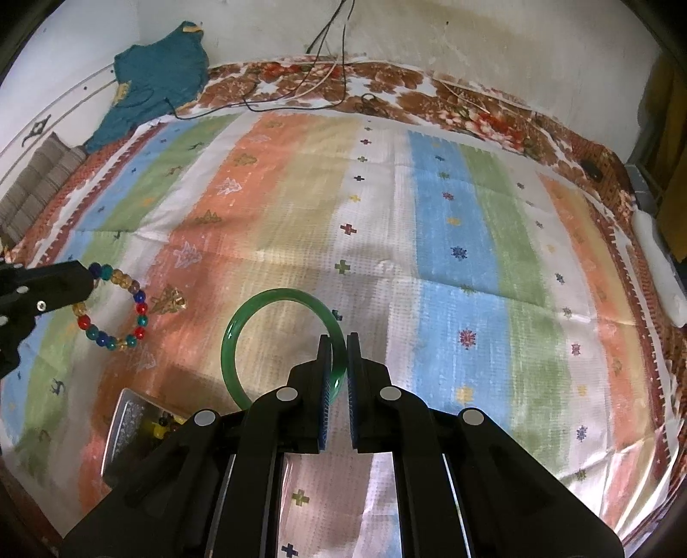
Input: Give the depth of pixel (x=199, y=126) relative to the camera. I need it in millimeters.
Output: 471mm
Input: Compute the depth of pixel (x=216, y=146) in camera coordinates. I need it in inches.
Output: 16.3in
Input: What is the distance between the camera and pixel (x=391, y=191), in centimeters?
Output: 36.3cm
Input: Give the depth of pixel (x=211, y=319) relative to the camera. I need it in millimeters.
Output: 245mm
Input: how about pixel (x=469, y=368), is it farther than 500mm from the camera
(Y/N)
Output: N
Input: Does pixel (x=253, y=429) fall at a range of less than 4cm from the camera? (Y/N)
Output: N
